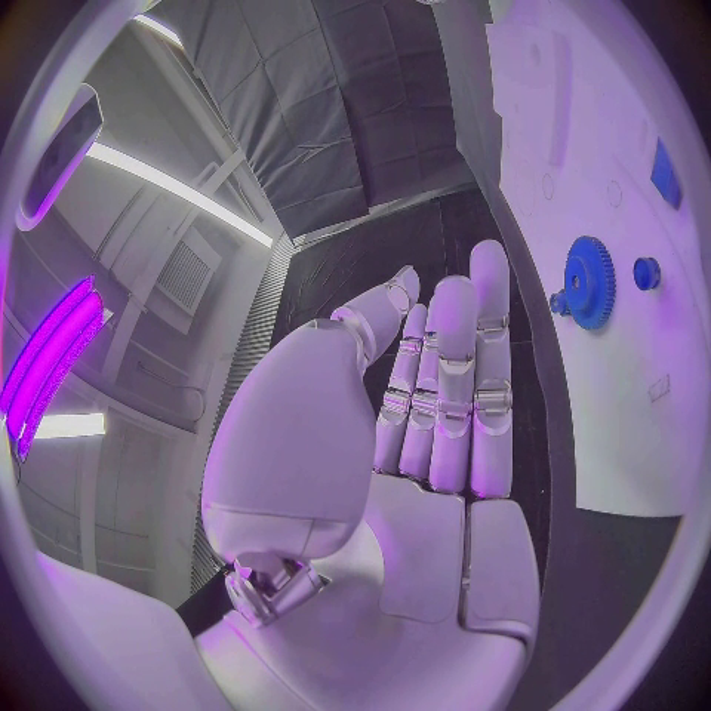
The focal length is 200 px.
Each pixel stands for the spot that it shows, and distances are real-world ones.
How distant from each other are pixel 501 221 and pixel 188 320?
6.663ft

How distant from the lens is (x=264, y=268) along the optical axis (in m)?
1.704

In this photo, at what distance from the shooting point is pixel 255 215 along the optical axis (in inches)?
84.36

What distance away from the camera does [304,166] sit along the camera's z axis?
2.906ft

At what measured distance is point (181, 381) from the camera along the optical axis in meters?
1.231

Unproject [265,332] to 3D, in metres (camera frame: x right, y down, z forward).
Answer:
(-0.604, -0.125, 1.237)

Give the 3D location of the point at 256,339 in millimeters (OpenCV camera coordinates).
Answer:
(-684, -89, 1264)

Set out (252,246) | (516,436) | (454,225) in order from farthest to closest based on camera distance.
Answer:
(252,246) > (454,225) > (516,436)

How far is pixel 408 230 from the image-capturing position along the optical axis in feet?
3.039

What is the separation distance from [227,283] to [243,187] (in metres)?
1.108

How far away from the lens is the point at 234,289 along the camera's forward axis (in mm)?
1636

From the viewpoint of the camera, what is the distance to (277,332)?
1179mm

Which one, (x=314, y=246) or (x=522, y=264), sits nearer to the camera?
(x=522, y=264)

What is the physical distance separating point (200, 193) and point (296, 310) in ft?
3.287

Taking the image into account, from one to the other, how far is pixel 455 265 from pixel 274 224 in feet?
6.813

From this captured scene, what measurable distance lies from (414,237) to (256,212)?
2.241m

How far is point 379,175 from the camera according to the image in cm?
89.7

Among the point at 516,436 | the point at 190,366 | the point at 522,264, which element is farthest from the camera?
the point at 190,366

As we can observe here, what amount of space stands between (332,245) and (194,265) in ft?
4.314

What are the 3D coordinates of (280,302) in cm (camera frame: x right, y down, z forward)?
(-52.0, -28.7, 127.9)

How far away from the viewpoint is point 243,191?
1.909 meters

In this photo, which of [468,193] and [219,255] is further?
[219,255]

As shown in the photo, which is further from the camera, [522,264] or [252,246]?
[252,246]
